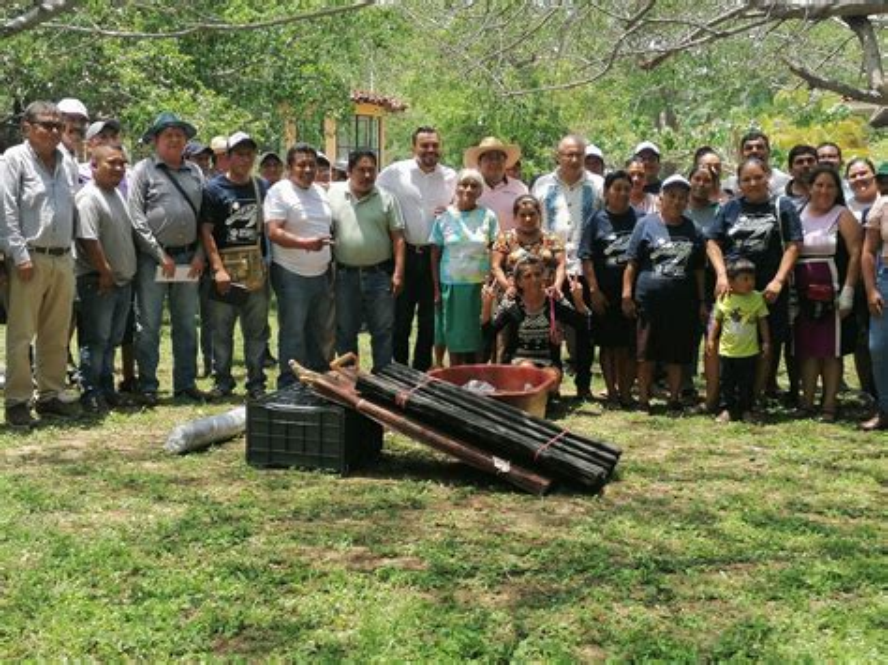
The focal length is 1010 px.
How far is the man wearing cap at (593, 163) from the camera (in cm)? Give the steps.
Endpoints: (587, 144), (601, 178)
Actual size ≈ 35.4 cm
Size in the image = √((601 − 587)² + (178 − 144)²) = 37 px
Depth = focal length × actual size ÷ size in the image = 1010 × 35.4 ÷ 37 = 966.3 cm
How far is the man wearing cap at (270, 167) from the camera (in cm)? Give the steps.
Endpoints: (268, 152), (268, 187)
Actual size ≈ 33.6 cm
Size in the image = 187 − 152 = 35 px
Depth = focal length × actual size ÷ size in the image = 1010 × 33.6 ÷ 35 = 969.6 cm
